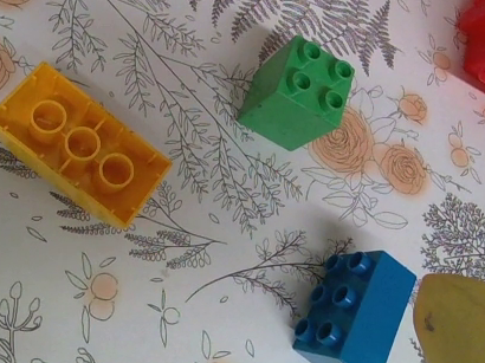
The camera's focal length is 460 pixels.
Operator: From the viewpoint of someone standing in front of the camera but facing toward the lens, on which side, left or right, does the blue block at <355, 316> sit relative to the yellow block at <77, 144>?
Robot: Left.
Operator: Between saying the blue block at <355, 316> is on the photo's right and saying it is on the photo's left, which is the mistake, the second or the first?
Robot: The second.
Operator: If the arm must approach the green block at <298, 91> from the side without crossing over the yellow block at <77, 144> in the image, should it come from the left or right?
Robot: Right.
Operator: After applying np.flipud to the image, which would appear lower, the green block at <298, 91> or the blue block at <355, 316>?
Robot: The green block.
